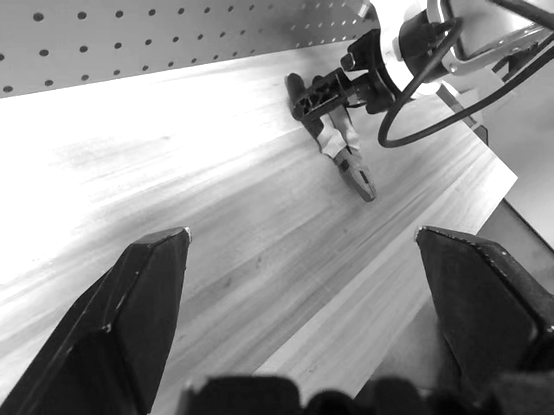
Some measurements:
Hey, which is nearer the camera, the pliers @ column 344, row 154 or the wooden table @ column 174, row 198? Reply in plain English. The wooden table is the nearer one.
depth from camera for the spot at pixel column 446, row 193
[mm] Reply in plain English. The depth is 398 millimetres.
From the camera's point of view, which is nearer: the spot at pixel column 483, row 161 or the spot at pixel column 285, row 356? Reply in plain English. The spot at pixel column 285, row 356 is nearer.
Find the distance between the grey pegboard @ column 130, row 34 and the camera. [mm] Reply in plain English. It's roughly 250 millimetres from the lens.
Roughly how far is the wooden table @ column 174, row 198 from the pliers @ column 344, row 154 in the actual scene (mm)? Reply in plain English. About 169 millimetres, straight-line.
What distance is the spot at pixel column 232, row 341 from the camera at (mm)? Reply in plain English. Close to 224 millimetres.
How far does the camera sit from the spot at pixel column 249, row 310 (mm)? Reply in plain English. Roughly 240 millimetres from the viewpoint.
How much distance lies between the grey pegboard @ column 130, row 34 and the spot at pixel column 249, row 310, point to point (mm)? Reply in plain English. ~221 millimetres
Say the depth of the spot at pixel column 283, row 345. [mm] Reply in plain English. It's 235 millimetres away.
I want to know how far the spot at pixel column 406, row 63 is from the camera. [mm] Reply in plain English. 252 millimetres or so.
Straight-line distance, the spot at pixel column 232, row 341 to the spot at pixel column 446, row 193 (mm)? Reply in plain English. The distance is about 305 millimetres.
